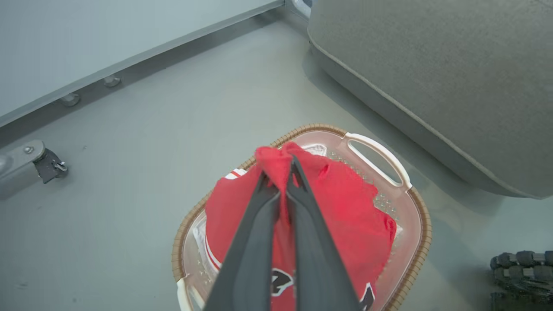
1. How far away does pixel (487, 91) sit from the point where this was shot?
26.6 centimetres
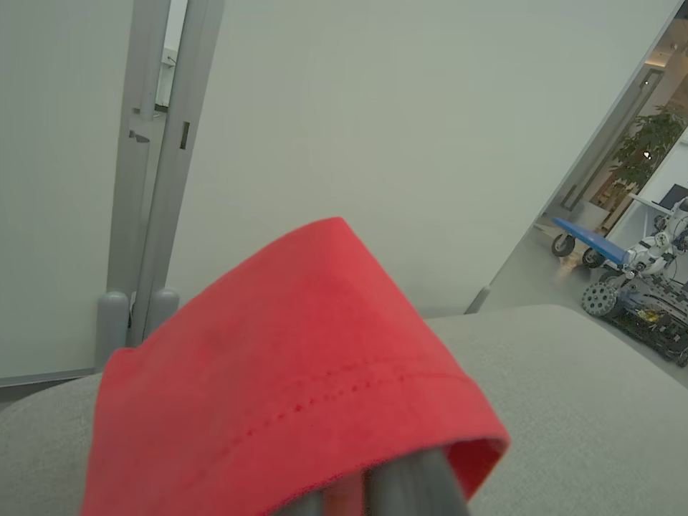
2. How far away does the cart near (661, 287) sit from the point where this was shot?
168.7 centimetres
